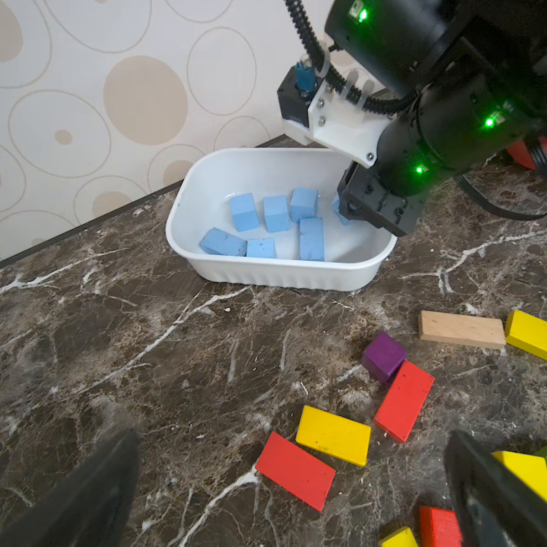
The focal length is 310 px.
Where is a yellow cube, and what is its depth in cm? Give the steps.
Pixel: (331, 434)
Edge pixels: (299, 424), (368, 447)
Apparent size = sqrt((368 - 299)^2 + (447 - 424)^2) = 73 px
True size ≈ 5.9 cm
Distance from the camera = focal length * true size / apparent size = 310 * 5.9 / 73 = 25.1 cm
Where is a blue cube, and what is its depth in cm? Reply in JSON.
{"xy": [246, 221], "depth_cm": 39.0}
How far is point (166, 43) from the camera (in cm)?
38.0
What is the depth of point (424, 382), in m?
0.274
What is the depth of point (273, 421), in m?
0.282
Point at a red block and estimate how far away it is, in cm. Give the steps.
Pixel: (301, 473)
Edge pixels: (263, 450), (328, 491)
Apparent size = sqrt((328 - 263)^2 + (491 - 450)^2) = 77 px
True size ≈ 5.9 cm
Distance from the camera = focal length * true size / apparent size = 310 * 5.9 / 77 = 23.8 cm
